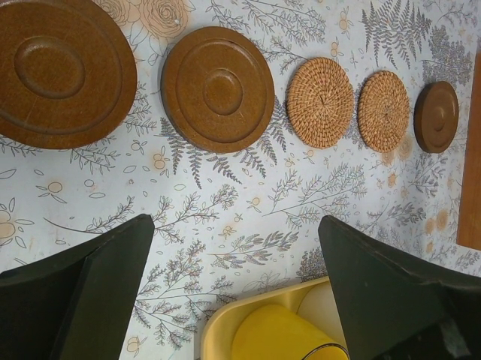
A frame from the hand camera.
<question>The dark brown coaster seen at (437, 112) stays put; if you carried the woven coaster seen at (321, 94) there, would you move it right or left across the image?</question>
<answer>Right</answer>
<question>Would the fingertips stop short of the dark brown coaster seen at (437, 112) with the gripper advancing 22 cm?</question>
<answer>Yes</answer>
<question>Suppose the gripper extends 10 cm forward. Do the fingertips end up beyond the point level with the woven coaster seen at (321, 94)?</question>
<answer>No</answer>
